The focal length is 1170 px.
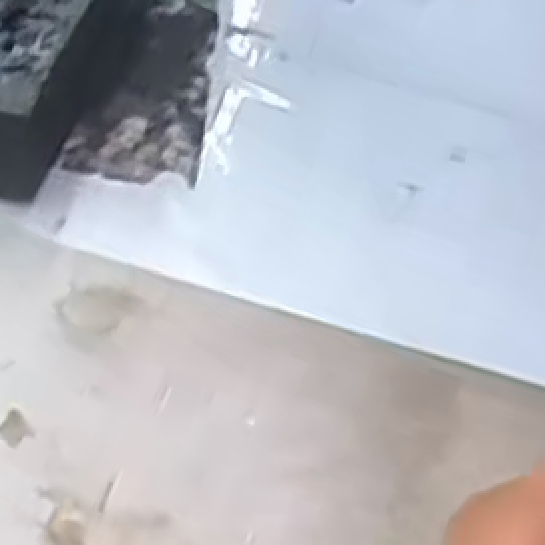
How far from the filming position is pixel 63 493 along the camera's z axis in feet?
0.886

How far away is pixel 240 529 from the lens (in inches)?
10.75

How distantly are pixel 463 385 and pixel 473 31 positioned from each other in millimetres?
126

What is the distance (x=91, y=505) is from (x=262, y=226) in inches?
3.77

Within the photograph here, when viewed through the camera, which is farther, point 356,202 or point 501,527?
point 356,202

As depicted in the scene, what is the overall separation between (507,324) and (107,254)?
0.363 ft

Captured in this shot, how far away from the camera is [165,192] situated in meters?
0.329

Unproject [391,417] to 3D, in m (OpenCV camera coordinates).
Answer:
(0.029, 0.036, 0.299)

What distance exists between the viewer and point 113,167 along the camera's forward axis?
330 millimetres

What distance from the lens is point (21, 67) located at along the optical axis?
0.303 metres

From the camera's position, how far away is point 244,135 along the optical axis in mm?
344

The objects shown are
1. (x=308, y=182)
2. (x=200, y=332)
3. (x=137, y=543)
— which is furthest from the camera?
(x=308, y=182)

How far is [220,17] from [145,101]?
45 mm

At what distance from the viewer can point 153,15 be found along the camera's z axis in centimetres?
36.6

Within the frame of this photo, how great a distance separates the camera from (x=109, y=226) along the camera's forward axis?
1.043 ft

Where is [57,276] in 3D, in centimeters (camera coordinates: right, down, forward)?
(-5.7, 0.1, 30.5)

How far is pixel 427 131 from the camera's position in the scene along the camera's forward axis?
362 millimetres

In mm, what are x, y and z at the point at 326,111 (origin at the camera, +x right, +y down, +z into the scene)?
(16, -49, 357)

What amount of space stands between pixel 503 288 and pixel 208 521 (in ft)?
0.375

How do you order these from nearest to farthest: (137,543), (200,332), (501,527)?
(501,527) → (137,543) → (200,332)

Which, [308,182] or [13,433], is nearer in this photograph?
[13,433]

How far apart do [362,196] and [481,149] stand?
4.6 centimetres

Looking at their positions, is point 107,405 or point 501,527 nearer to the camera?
point 501,527
